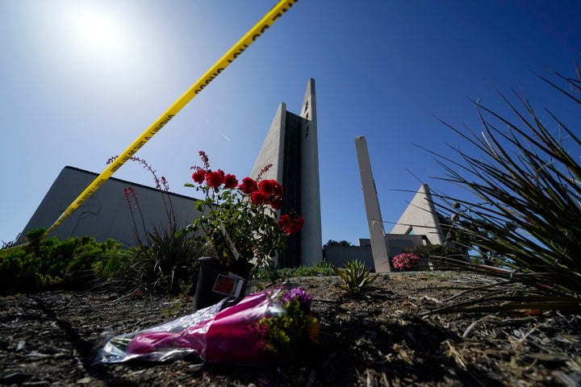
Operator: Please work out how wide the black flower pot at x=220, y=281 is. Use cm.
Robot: 25.0
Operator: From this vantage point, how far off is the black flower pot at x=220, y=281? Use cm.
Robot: 95.5
